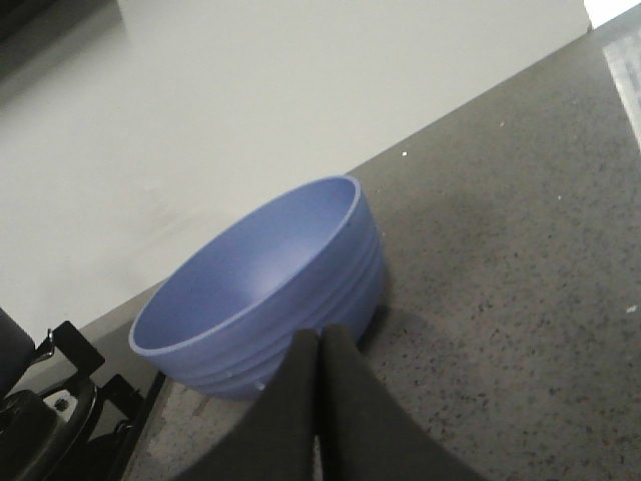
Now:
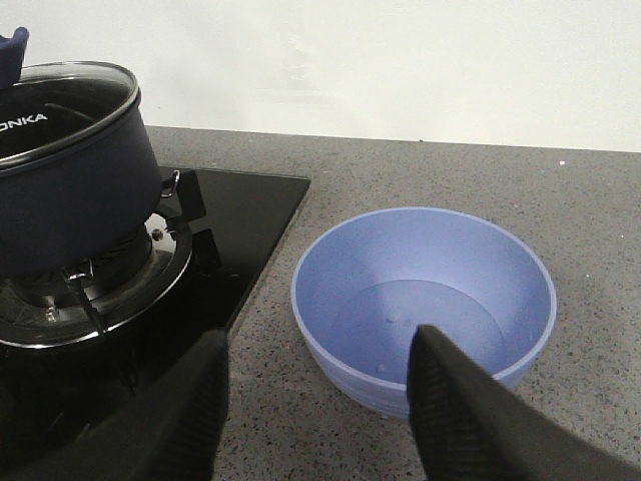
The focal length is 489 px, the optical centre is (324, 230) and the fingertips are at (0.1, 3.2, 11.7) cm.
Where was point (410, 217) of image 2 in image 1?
[244, 231]
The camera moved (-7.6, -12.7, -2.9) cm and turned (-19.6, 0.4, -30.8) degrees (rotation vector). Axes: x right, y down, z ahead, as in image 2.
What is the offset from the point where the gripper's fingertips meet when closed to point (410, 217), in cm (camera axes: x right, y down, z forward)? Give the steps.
In image 1: (244, 231)
Lens distortion: small
Without the rotation = (244, 231) rotated by (19.6, -0.4, 30.8) degrees = (293, 19)
Disparity in y = 19 - 217 = -198 px
Pixels from centre = 19 - 230 = -211 px
Depth = (focal length * move down - pixels from centre * move ahead) / disparity = (489 * (-12.7) - (-211) * (-2.9)) / (-198) = (-6210.3 - 611.9) / (-198) = -6822.2 / (-198) = 34.5 cm
Right of the camera = (x - centre x) * depth / focal length = (410 - 324) * 34.5 / 489 = 6.1 cm
Down from the camera = (y - centre y) * depth / focal length = (217 - 230) * 34.5 / 489 = -0.9 cm
Offset = (right, down, depth) - fingertips = (6.1, -0.9, 34.5) - (0.1, 3.2, 11.7) = (6.0, -4.1, 22.8) cm
Between the fingers? no
